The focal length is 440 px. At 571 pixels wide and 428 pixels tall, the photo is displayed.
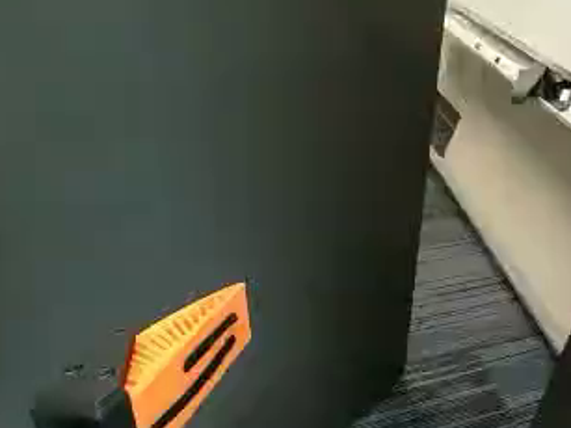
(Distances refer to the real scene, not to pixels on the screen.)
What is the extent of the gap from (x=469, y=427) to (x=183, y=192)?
0.865 metres

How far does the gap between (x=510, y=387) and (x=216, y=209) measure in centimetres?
90.9

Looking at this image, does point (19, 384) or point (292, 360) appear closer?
point (19, 384)

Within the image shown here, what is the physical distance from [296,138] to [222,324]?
40.3 centimetres

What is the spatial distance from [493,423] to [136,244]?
2.945ft

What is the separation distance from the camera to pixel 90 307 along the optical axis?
21.35 inches

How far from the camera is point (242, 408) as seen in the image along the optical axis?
770 mm

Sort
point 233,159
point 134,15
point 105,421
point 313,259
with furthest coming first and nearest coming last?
point 313,259 > point 233,159 > point 134,15 > point 105,421

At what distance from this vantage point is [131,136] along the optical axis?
470mm

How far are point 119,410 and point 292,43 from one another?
436mm

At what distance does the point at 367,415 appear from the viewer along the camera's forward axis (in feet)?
3.422

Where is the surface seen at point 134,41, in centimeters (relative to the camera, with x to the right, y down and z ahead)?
(-12.7, -15.2, 42.8)

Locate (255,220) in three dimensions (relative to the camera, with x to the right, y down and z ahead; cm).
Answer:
(-3.4, 0.7, 59.3)

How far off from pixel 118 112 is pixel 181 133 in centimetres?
5.9

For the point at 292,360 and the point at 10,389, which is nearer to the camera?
the point at 10,389

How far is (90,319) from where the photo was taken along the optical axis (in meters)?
0.549

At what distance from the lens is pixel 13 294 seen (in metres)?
0.497

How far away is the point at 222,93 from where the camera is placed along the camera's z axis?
488mm

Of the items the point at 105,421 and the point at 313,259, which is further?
the point at 313,259

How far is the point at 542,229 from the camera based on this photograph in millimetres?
1148

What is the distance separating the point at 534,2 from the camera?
875 millimetres

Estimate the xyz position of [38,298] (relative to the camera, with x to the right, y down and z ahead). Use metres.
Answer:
(-0.230, 0.080, 0.510)

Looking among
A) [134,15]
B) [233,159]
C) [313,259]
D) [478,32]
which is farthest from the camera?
[478,32]
